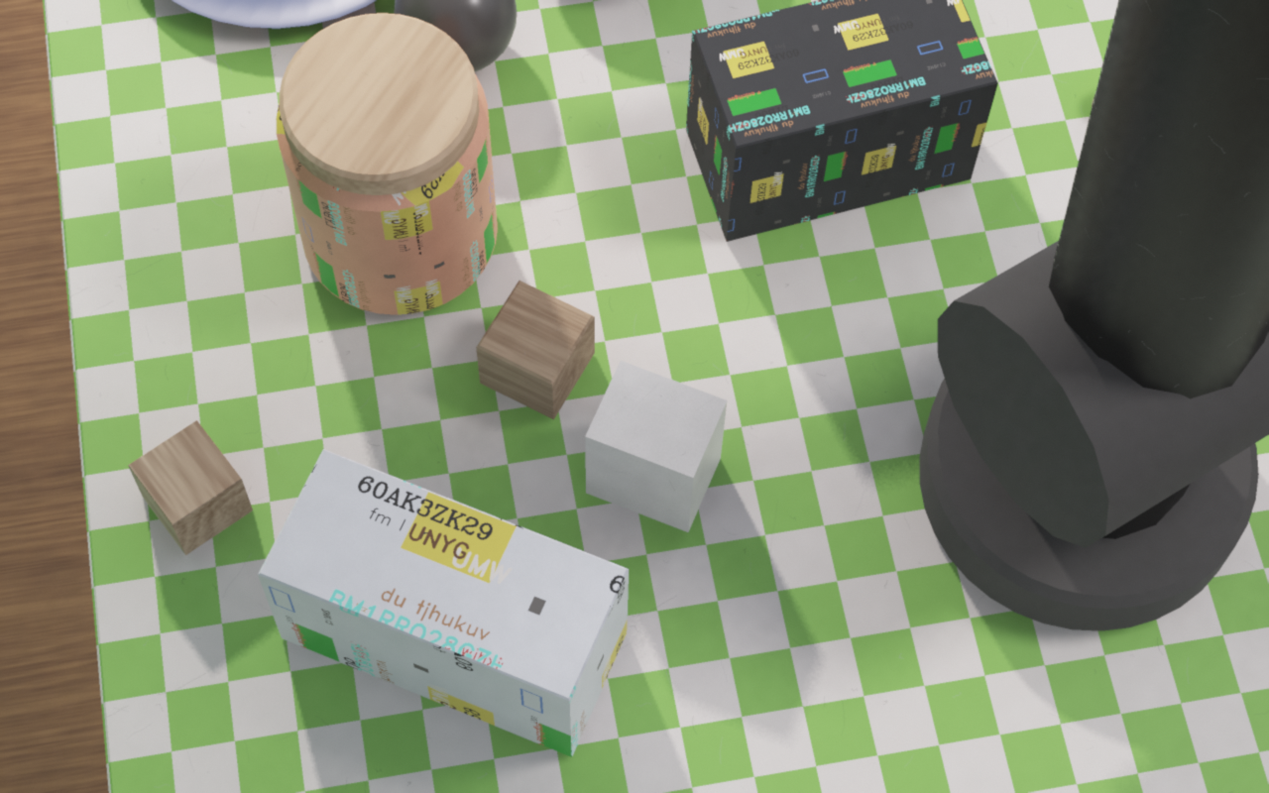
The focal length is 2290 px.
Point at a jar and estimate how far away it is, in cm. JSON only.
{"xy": [389, 163], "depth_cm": 92.2}
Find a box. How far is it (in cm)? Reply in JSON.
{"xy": [835, 108], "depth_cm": 97.8}
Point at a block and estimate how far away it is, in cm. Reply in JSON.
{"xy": [535, 349], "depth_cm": 97.6}
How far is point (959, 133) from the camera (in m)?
1.01
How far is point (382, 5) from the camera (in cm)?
109.6
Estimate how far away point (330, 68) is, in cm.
94.1
